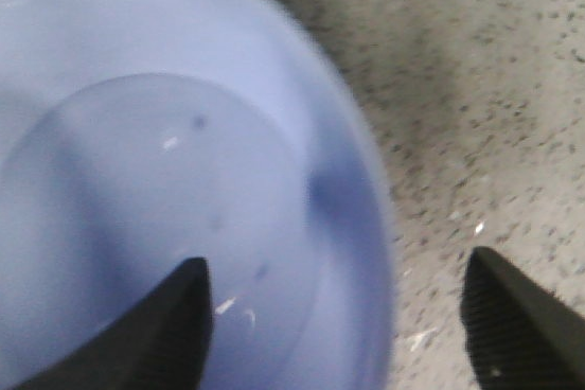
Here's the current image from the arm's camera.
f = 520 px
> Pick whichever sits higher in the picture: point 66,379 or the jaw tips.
the jaw tips
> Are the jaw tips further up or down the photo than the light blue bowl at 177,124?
down
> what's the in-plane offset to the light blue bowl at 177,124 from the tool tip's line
left: 5.2 cm; up: 2.0 cm
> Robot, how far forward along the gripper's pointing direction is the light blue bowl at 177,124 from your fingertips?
6.0 cm
